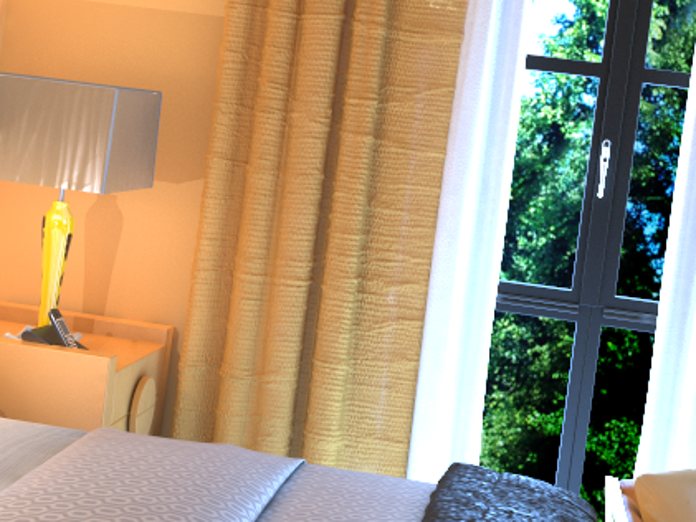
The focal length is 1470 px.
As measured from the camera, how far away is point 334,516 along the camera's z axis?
10.7ft

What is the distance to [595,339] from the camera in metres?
4.82

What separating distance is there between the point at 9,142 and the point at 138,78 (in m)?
0.74

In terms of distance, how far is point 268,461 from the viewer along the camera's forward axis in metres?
3.59

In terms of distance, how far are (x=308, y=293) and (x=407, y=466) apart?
0.61 m

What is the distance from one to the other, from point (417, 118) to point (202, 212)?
28.3 inches

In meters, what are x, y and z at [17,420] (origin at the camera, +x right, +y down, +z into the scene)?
(-0.87, 0.42, 3.90)

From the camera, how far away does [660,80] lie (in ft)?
15.4

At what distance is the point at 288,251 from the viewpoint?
4437mm

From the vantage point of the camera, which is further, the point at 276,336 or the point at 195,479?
the point at 276,336

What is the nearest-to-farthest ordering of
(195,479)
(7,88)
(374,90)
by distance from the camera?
(195,479)
(7,88)
(374,90)

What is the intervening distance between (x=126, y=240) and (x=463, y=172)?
3.72 ft

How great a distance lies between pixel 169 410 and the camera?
477cm

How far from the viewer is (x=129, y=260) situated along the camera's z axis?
474 cm

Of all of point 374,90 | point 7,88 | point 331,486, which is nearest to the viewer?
point 331,486

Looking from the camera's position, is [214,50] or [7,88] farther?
[214,50]

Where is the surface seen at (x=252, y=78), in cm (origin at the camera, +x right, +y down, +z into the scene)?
(-30, -56, 449)

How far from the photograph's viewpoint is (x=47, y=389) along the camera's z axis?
13.4 ft

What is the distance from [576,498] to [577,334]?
1250mm

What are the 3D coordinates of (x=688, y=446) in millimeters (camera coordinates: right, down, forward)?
(1006, 547, 4380)

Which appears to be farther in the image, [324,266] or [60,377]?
[324,266]

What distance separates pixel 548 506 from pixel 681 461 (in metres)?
1.12

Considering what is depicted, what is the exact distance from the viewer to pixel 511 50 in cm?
443
